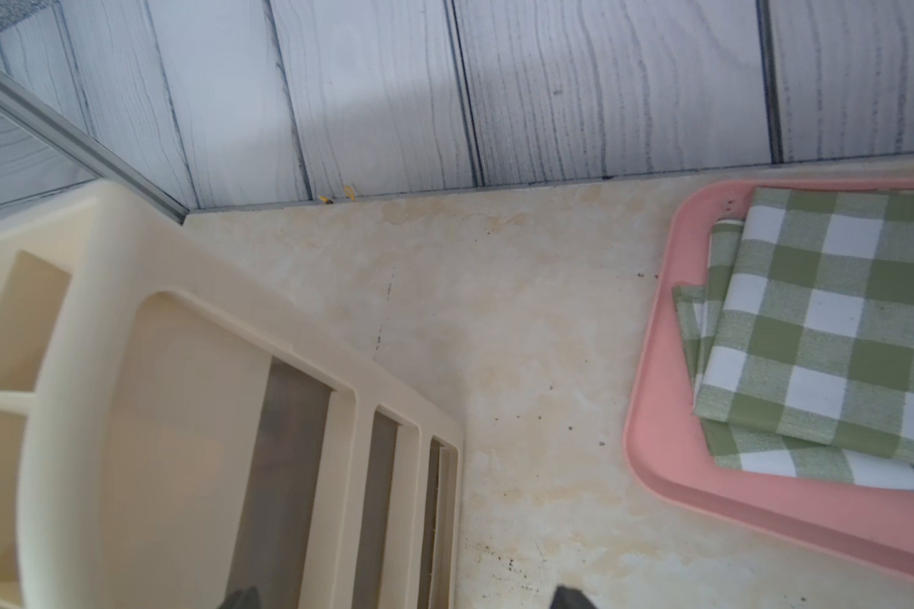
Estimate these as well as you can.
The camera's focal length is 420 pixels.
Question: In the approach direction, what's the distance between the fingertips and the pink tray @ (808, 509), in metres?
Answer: 0.114

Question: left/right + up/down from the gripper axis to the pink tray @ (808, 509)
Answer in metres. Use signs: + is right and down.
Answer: (0.221, 0.087)

